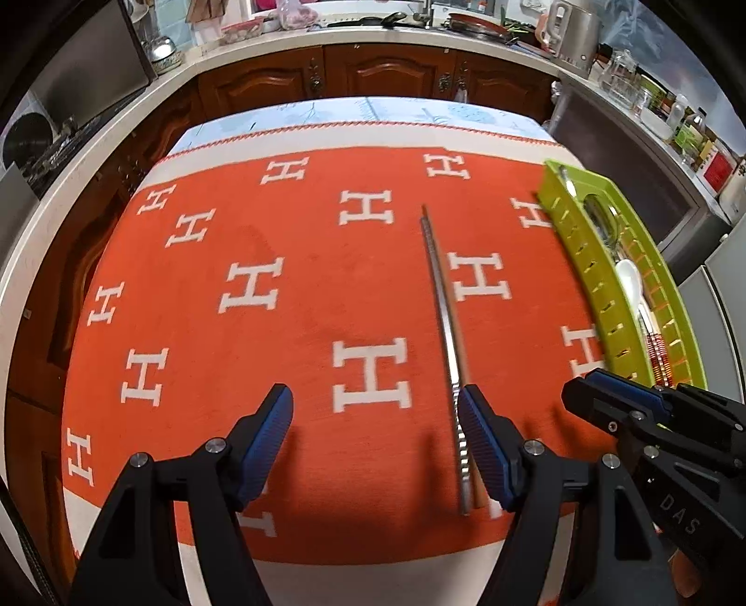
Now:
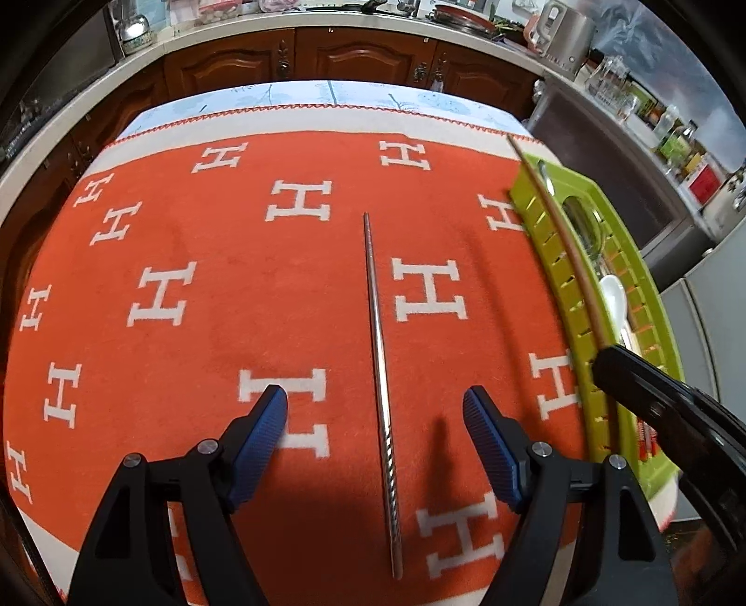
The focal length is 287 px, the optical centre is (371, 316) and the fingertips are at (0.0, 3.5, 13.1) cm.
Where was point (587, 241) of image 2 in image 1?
[605, 232]
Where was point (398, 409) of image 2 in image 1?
[463, 369]
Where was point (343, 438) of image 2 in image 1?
[422, 392]
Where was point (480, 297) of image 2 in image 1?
[520, 282]
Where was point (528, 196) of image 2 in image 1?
[553, 197]
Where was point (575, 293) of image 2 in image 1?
[596, 276]
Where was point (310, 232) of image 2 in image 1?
[379, 233]
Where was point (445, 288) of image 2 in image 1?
[492, 275]
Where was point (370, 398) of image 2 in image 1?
[441, 360]
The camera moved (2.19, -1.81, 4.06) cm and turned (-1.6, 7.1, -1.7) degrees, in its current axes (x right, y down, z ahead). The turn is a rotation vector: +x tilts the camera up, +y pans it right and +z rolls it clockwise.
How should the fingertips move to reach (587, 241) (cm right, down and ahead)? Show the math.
Match in image 1: (605, 232)
Lens distortion: too large to triangulate
Estimated depth: about 20.5 cm
Right of the camera: about 20.2 cm
Down from the camera: about -7.0 cm
Offset = (right, down, depth) - fingertips = (20.2, -7.0, 20.5) - (0.0, 3.5, 13.1) = (20.2, -10.5, 7.4) cm
Between the fingers? no
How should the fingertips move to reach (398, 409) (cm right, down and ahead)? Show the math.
Match in image 1: (463, 369)
Lens distortion: small
With the camera's turn undone = (463, 369) rotated by (1.6, -7.1, 1.7) degrees = (423, 361)
Parallax in y = 361 - 409 = -48 px
Pixels from centre = 361 - 316 = 45 px
Depth = (focal length * move down - pixels from centre * move ahead) / parallax = (287 * (-1.81) - 45 * 4.06) / (-48) = (-519.47 - 182.7) / (-48) = -702.17 / (-48) = 14.6 cm
Right of the camera: about 1.4 cm
Down from the camera: about 4.9 cm
Offset = (right, down, depth) - fingertips = (1.4, 4.9, 14.6) - (0.0, 3.5, 13.1) = (1.4, 1.4, 1.5) cm
Between the fingers? no
